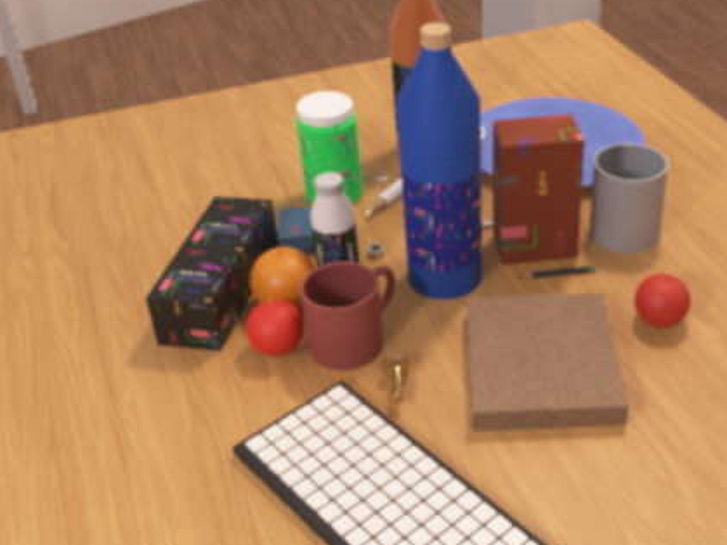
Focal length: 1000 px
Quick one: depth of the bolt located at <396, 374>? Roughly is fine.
102 centimetres
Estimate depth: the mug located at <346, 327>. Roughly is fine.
103 centimetres
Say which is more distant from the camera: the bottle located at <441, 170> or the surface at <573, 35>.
The surface at <573, 35>
